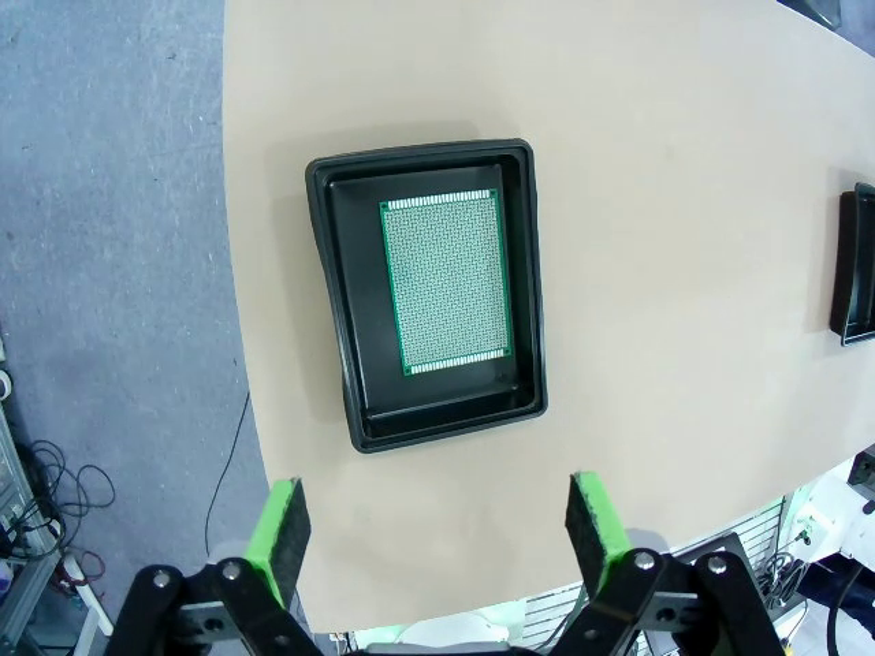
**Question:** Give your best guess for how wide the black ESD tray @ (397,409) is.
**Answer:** I'd put it at 13.1 centimetres.

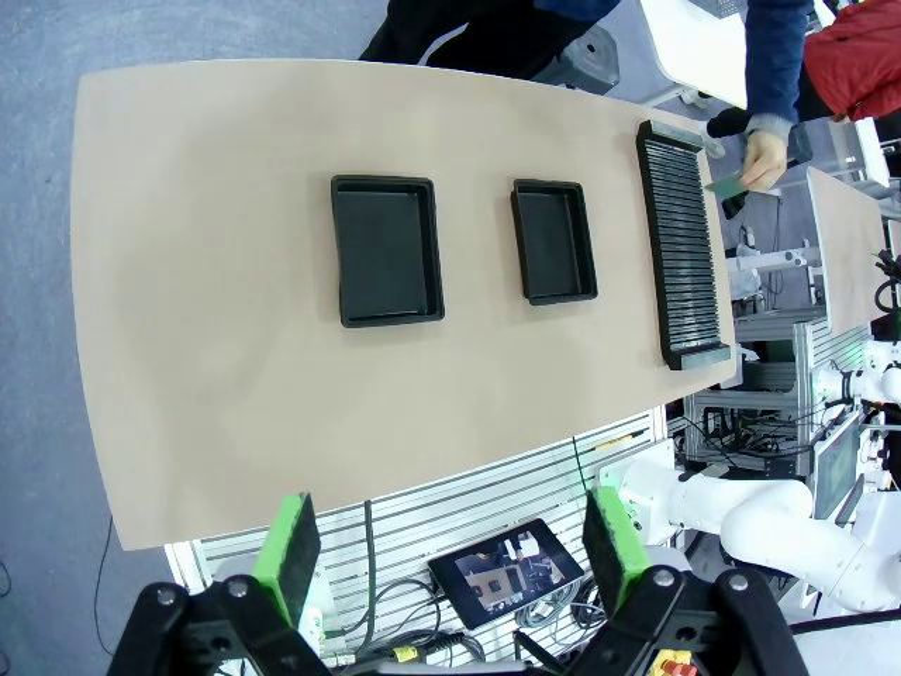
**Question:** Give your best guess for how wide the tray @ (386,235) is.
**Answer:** I'd put it at 13.0 centimetres.

